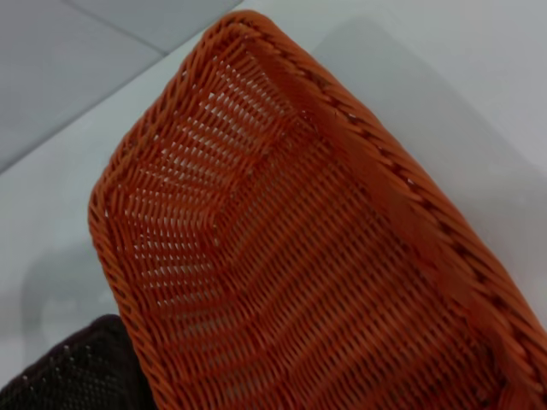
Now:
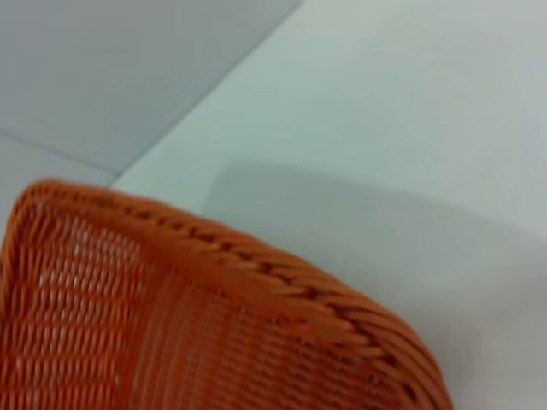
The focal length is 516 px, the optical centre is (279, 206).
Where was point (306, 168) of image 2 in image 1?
[369, 63]
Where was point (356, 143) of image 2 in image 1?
[429, 42]
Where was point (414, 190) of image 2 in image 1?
[486, 99]
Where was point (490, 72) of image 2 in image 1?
out of view
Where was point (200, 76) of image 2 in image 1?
out of view
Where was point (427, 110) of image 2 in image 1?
[513, 18]
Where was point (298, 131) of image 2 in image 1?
[365, 21]
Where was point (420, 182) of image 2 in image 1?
[493, 91]
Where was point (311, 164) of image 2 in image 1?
[376, 59]
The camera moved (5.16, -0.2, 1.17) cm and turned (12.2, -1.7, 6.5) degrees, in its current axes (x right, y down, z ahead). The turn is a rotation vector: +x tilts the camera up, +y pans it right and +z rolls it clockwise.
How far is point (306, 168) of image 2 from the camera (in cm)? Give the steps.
Same point in image 1: (369, 63)
Lens distortion: small
With the camera's turn undone = (369, 63) rotated by (-12.2, 1.7, -6.5) degrees = (371, 166)
Disparity in x = 371 - 306 = 65 px
Pixels from centre = 371 - 279 = 92 px
Depth = (focal length × move right - pixels from centre × move ahead) / disparity = (516 × 5.16 - 92 × 1.17) / 65 = (2662.56 - 107.64) / 65 = 2554.92 / 65 = 39.3 cm
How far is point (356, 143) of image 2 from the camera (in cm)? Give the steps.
Same point in image 1: (429, 42)
Lens distortion: small
With the camera's turn undone = (429, 42) rotated by (-12.2, 1.7, -6.5) degrees = (426, 140)
Disparity in x = 426 - 356 = 70 px
Pixels from centre = 426 - 279 = 147 px
Depth = (focal length × move right - pixels from centre × move ahead) / disparity = (516 × 5.16 - 147 × 1.17) / 70 = (2662.56 - 171.99) / 70 = 2490.57 / 70 = 35.6 cm
